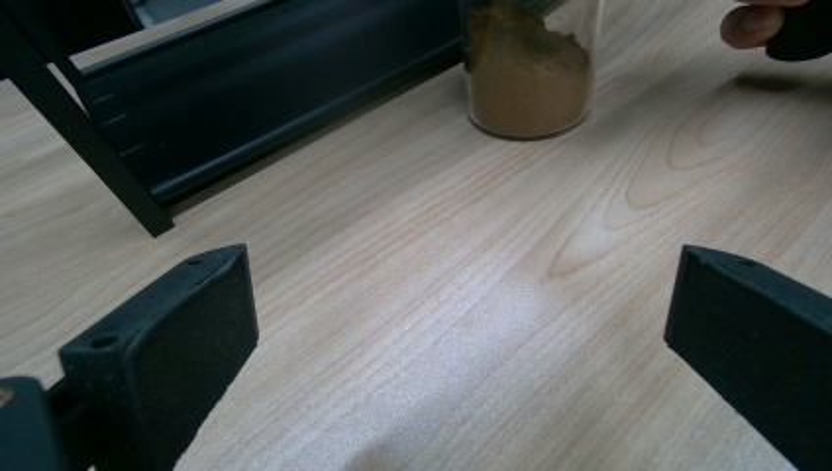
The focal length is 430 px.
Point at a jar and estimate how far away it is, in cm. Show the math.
Pixel: (530, 79)
Edge pixels: (466, 70), (593, 70)
Size in the image = 593 - 466 = 127 px
Actual size: about 7.3 cm
Distance from the camera = focal length * actual size / size in the image = 430 * 7.3 / 127 = 24.7 cm
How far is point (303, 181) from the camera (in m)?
0.26
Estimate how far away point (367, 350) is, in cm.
17.9
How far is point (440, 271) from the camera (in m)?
0.20
